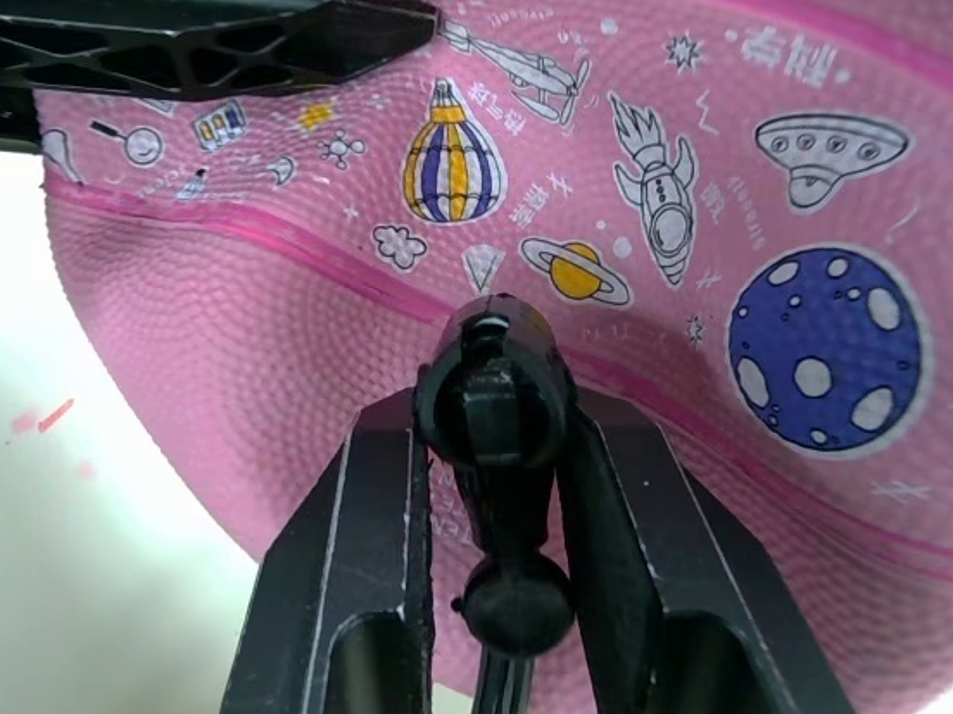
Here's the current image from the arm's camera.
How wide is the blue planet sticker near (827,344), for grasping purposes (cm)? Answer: 2.4
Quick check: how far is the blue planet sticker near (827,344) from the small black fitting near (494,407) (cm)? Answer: 4.4
